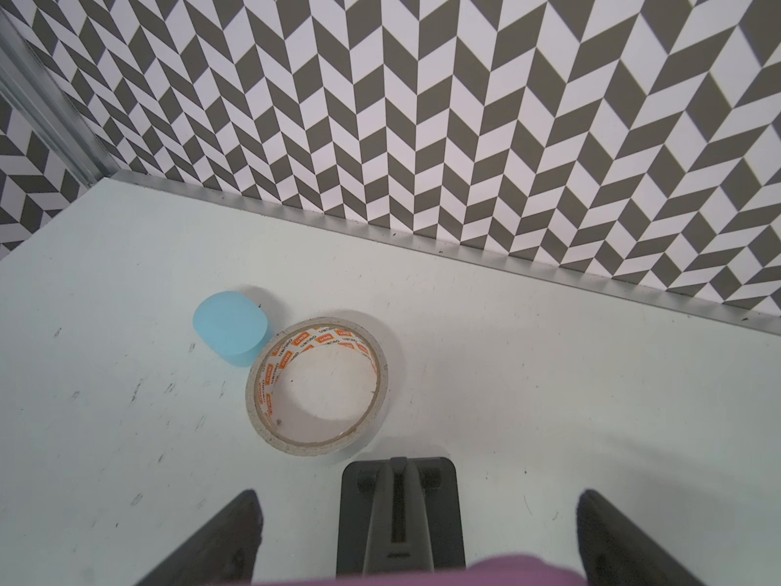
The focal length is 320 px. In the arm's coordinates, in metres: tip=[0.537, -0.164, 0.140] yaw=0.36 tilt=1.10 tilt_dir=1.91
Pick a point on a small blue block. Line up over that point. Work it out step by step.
Small blue block: at (229, 330)
Going straight down, the gripper lands at: (404, 530)
Gap right in the image ≈ -0.125 m
Gap up in the image ≈ 0.121 m
Image right, in the arm's axes = (cos(yaw), sin(yaw)) = (cos(0.36), sin(0.36)) = (0.936, 0.352)
Image up, in the arm's axes = (-sin(yaw), cos(yaw)) = (-0.352, 0.936)
Move = gap right × image right + gap up × image up = -0.125 × (0.936, 0.352) + 0.121 × (-0.352, 0.936) = (-0.160, 0.069) m
Goal = tip + move = (0.537, -0.164) + (-0.160, 0.069) = (0.377, -0.095) m
Distance to move = √((-0.160)² + 0.069²) = 0.174 m
Lined up before moving (within 0.02 m)? 0.174 ≥ 0.02, so no
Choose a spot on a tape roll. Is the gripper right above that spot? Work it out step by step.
Tape roll: at (317, 387)
Going straight down, the gripper lands at: (404, 530)
Gap right in the image ≈ -0.061 m
Gap up in the image ≈ 0.089 m
Image right, in the arm's axes = (cos(yaw), sin(yaw)) = (cos(0.36), sin(0.36)) = (0.936, 0.352)
Image up, in the arm's axes = (-sin(yaw), cos(yaw)) = (-0.352, 0.936)
Move = gap right × image right + gap up × image up = -0.061 × (0.936, 0.352) + 0.089 × (-0.352, 0.936) = (-0.088, 0.062) m
Goal = tip + move = (0.537, -0.164) + (-0.088, 0.062) = (0.449, -0.102) m
Distance to move = √((-0.088)² + 0.062²) = 0.108 m
Lined up (within 0.02 m)? 0.108 ≥ 0.02, so no
